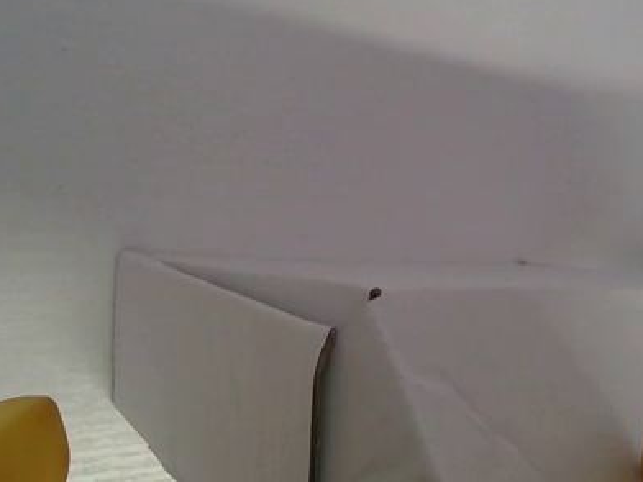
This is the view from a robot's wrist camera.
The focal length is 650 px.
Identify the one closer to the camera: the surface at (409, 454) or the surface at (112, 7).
surface at (409, 454)

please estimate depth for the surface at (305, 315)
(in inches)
3.7

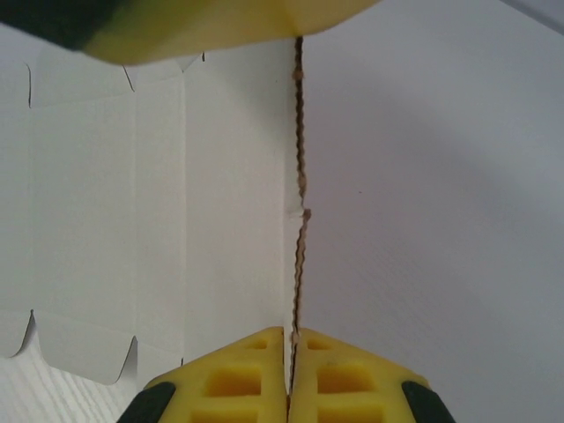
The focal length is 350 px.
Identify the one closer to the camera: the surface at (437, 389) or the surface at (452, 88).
surface at (437, 389)

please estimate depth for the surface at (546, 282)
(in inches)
10.0

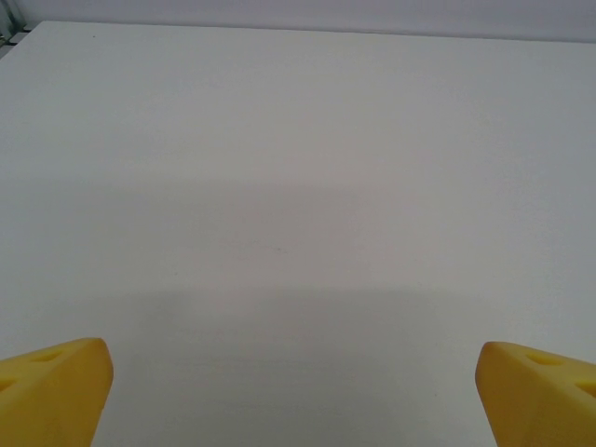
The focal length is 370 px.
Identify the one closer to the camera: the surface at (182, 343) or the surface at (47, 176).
surface at (182, 343)

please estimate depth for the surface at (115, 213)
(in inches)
8.3

